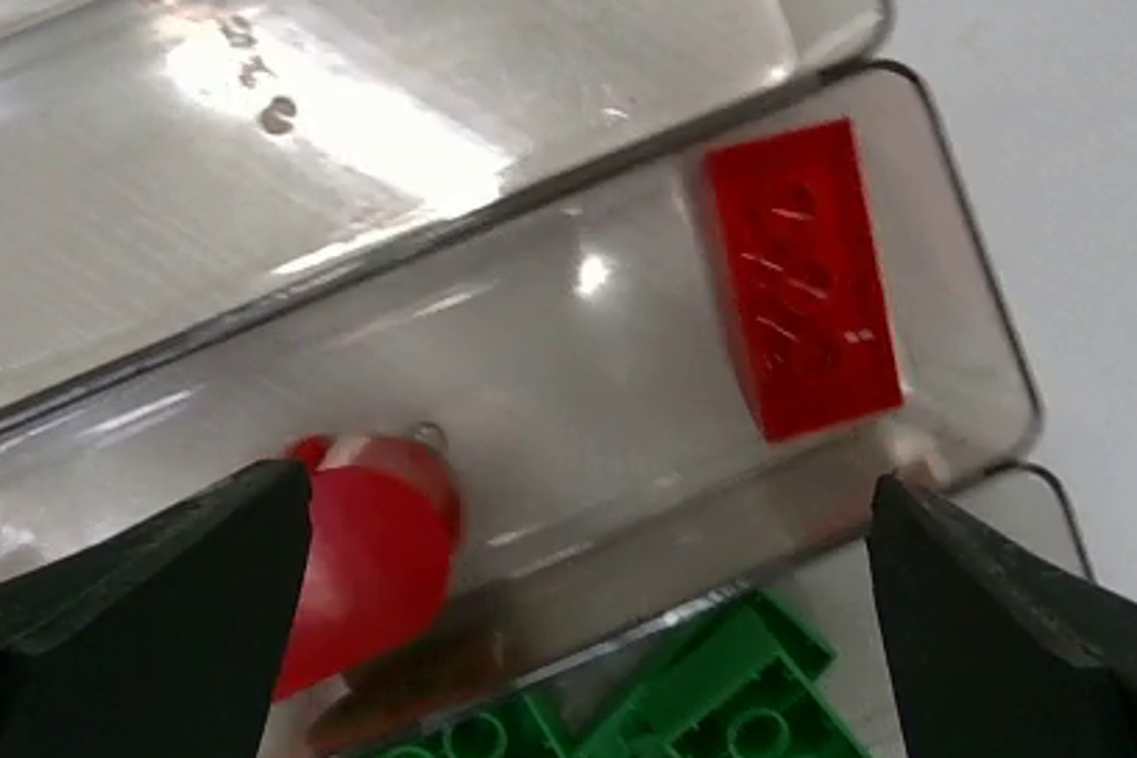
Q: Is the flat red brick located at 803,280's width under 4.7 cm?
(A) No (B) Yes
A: (B) Yes
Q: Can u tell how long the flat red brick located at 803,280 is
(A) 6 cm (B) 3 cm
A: (A) 6 cm
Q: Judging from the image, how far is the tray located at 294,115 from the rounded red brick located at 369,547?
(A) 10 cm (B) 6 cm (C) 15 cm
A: (A) 10 cm
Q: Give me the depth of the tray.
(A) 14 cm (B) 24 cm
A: (B) 24 cm
